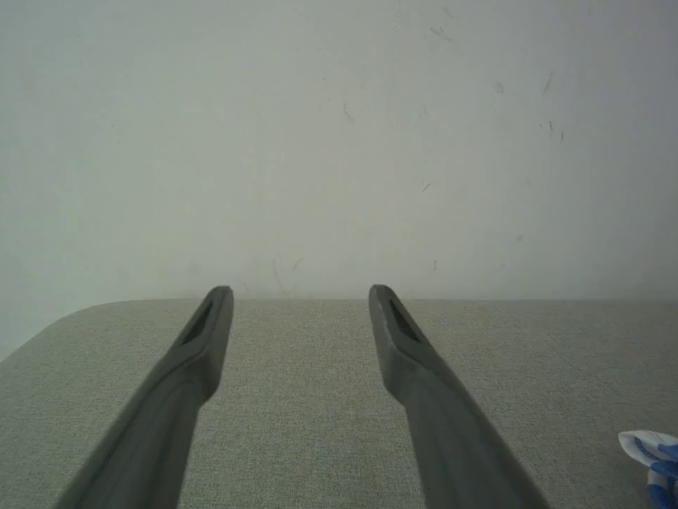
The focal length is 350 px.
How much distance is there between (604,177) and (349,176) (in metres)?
0.37

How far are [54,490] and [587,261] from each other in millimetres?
720

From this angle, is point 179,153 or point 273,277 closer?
point 179,153

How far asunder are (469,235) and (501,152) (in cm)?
13.4

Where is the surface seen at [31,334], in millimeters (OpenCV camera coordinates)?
(-644, 168, 665)

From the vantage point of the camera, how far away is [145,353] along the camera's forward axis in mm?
350

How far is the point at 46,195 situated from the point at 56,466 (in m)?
0.46

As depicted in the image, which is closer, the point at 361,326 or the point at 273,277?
the point at 361,326

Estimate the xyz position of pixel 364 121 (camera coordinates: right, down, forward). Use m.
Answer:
(0.033, -0.182, 0.475)

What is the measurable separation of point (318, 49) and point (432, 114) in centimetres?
17.3

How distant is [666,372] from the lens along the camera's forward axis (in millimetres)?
308

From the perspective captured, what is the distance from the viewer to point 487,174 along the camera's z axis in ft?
1.69

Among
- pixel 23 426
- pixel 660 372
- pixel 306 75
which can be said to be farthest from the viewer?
pixel 306 75

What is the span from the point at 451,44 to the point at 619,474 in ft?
1.49

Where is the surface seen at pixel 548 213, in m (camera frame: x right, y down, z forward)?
(0.318, -0.063, 0.546)

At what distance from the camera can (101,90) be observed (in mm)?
444

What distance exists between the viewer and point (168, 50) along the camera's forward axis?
42.5 cm

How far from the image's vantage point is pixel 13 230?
543 millimetres

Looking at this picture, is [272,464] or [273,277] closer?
[272,464]

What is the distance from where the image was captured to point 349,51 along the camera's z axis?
433 millimetres

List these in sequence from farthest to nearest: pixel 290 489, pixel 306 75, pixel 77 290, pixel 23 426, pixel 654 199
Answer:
pixel 77 290, pixel 654 199, pixel 306 75, pixel 23 426, pixel 290 489

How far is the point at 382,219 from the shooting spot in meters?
0.55

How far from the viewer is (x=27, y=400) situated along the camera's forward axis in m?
0.29
